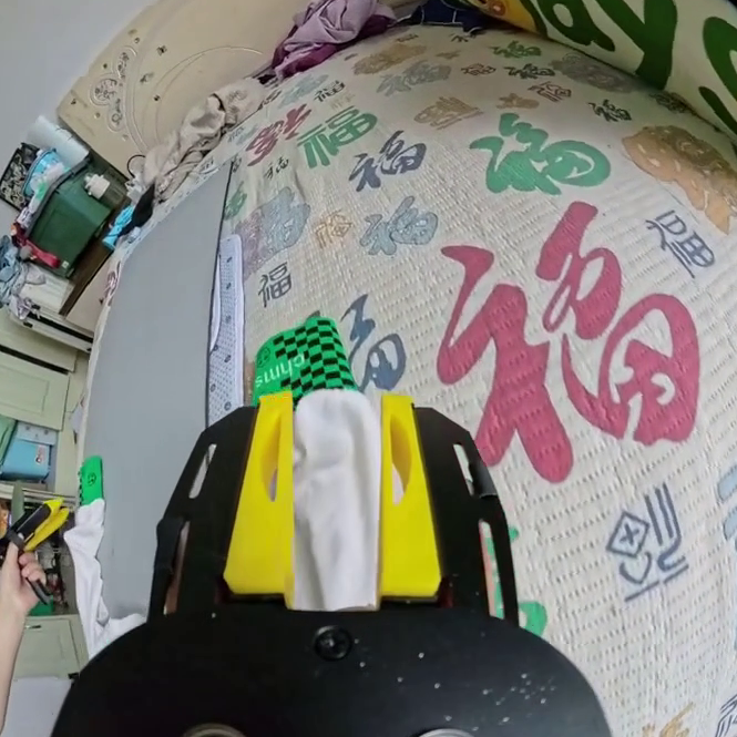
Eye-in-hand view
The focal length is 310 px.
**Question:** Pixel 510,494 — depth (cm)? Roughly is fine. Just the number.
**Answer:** 18

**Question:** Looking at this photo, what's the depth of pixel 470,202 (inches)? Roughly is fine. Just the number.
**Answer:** 11

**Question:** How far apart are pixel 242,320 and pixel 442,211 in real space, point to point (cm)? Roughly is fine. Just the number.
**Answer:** 26

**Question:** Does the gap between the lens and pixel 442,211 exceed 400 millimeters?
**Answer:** no

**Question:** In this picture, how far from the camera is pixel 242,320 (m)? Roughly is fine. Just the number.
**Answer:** 0.37

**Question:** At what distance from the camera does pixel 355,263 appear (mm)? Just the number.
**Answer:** 319

